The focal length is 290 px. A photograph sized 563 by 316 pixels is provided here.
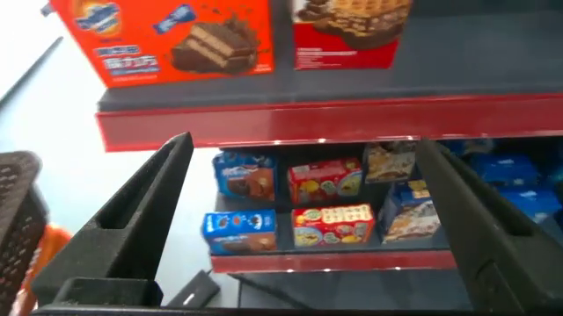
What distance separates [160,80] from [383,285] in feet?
2.910

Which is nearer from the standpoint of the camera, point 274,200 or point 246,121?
point 246,121

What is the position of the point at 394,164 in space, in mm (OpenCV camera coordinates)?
(245, 12, 620)

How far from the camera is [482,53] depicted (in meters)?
0.297

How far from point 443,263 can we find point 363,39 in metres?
0.542

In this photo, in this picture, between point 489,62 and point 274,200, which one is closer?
point 489,62

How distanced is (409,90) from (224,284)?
40.05 inches

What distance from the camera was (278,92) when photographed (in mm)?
259

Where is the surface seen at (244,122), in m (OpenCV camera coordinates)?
(-0.033, -0.033, 0.257)

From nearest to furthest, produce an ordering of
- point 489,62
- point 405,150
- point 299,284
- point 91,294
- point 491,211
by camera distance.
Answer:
point 91,294
point 491,211
point 489,62
point 405,150
point 299,284

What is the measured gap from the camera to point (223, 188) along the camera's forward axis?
2.150 ft

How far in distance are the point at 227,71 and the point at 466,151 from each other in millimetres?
532

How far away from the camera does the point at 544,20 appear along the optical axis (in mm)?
327

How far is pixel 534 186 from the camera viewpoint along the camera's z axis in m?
0.536

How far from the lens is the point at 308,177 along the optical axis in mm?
605

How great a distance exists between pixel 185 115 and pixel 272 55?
0.312 ft

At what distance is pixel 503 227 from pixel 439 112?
197 mm

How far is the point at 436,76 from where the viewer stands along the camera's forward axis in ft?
0.893

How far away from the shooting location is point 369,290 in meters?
0.876

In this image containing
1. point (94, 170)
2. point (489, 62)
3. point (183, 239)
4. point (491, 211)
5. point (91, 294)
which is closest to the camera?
point (91, 294)

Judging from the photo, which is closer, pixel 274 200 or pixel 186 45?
pixel 186 45

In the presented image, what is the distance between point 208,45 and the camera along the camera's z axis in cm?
24.5

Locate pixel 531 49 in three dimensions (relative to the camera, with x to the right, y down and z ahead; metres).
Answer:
(0.260, -0.113, 0.296)
